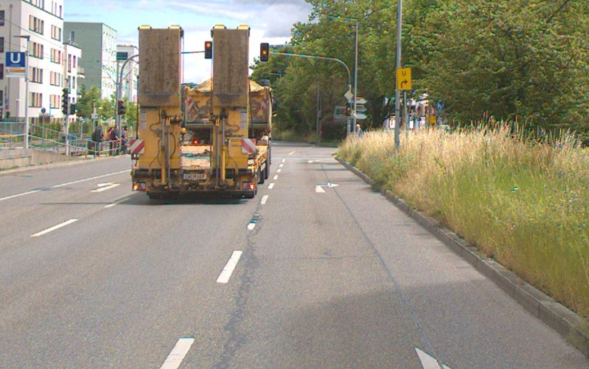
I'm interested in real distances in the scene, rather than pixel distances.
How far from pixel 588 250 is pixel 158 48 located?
578 inches

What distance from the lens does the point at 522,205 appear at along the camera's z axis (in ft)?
38.6

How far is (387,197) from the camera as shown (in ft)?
81.5

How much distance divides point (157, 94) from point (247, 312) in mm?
13465

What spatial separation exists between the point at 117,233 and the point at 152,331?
8583 mm

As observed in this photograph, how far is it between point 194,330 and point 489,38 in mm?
22984

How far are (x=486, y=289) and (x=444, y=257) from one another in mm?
2697

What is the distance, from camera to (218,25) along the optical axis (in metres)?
22.7

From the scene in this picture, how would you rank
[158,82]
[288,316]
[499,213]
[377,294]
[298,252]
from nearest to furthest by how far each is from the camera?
[288,316] → [377,294] → [499,213] → [298,252] → [158,82]

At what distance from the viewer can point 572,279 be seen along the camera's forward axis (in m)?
8.83

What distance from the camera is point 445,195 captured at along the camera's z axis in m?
16.1

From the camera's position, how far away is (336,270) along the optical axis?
12.3 m

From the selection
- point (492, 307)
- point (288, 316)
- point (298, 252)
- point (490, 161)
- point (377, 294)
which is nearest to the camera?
point (288, 316)

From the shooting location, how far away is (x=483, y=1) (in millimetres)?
32155

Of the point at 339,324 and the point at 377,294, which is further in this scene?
the point at 377,294

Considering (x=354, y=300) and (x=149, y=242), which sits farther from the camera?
(x=149, y=242)

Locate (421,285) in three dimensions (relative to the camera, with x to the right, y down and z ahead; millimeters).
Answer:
(1253, 955, 11034)

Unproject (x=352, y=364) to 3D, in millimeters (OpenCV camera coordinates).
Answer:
(386, 1121, 7367)

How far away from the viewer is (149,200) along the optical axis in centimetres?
2463

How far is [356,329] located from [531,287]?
6.90ft

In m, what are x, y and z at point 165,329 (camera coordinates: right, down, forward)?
(-0.97, 1.04, 8.62)

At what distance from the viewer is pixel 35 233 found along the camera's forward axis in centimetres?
1697

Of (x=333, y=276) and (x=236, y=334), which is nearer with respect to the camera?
(x=236, y=334)
